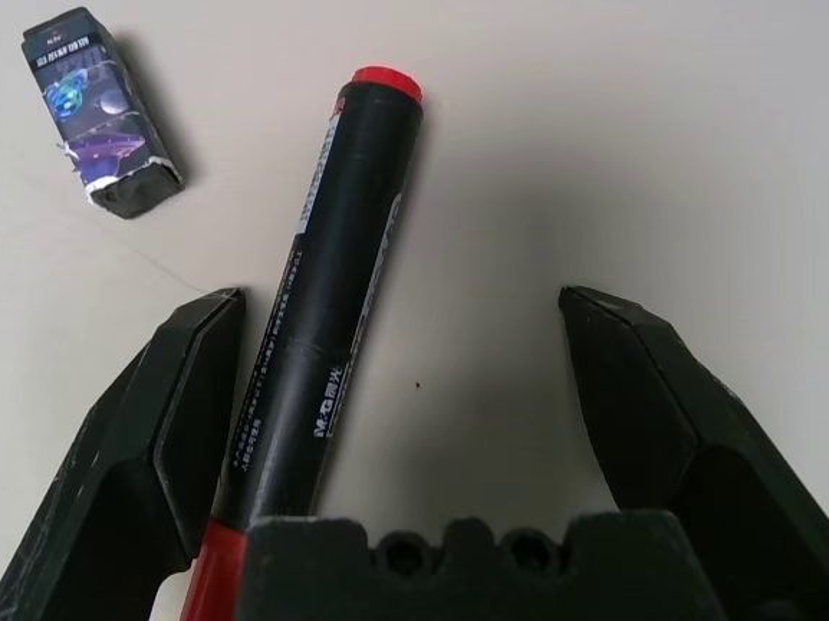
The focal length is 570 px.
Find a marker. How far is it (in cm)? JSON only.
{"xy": [303, 368], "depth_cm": 10.3}
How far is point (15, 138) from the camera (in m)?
0.123
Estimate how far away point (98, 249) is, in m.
0.118
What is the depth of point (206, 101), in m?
0.126
